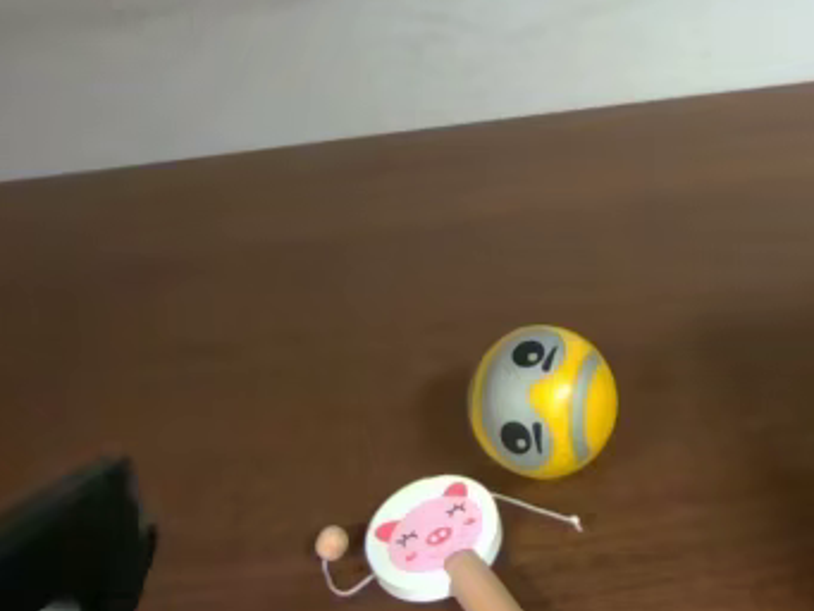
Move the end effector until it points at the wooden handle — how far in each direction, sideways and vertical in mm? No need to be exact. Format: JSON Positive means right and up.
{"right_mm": -14, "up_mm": -153}
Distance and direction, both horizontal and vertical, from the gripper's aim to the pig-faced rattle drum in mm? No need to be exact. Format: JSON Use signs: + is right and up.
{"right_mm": -33, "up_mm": -154}
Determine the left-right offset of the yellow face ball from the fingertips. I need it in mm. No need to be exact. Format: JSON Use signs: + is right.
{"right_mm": 8}
